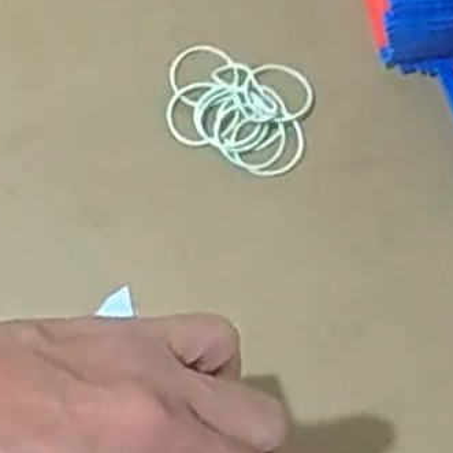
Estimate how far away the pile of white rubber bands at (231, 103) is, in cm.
46.9
